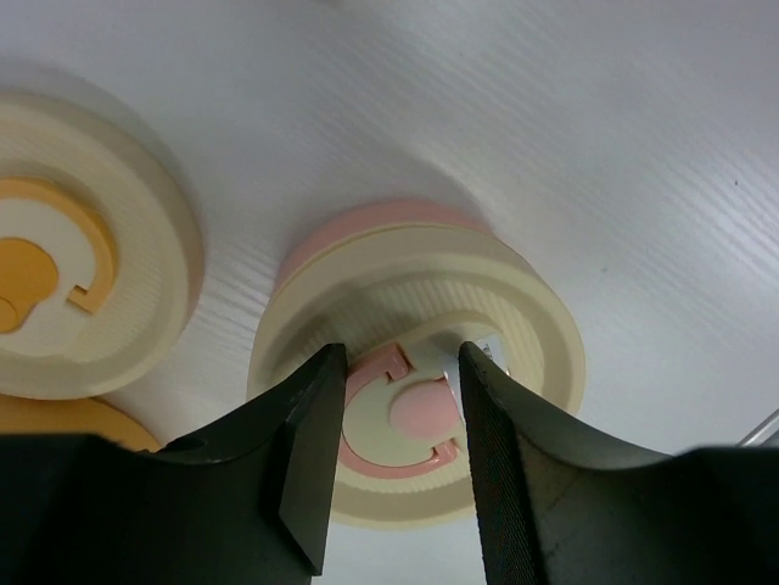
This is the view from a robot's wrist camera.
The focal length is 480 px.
Q: i need the depth for the pink handle
A: around 0.144 m
Q: Side offset from my fingertips to the pink handle?
A: 0.004 m to the left
